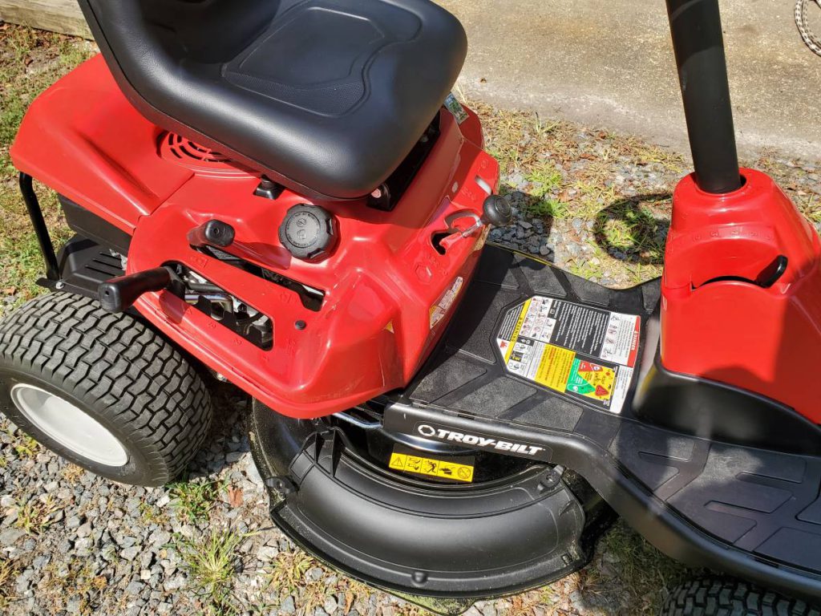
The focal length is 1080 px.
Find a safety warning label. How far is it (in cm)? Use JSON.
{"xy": [572, 348], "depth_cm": 166.1}
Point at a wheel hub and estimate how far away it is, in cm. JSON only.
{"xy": [69, 425], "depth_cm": 183.8}
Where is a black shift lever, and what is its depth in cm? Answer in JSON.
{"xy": [132, 288], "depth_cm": 144.6}
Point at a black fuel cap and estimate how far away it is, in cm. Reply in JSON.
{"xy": [309, 233], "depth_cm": 147.9}
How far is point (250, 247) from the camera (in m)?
1.509
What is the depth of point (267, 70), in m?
1.501
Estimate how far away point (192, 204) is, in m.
1.560
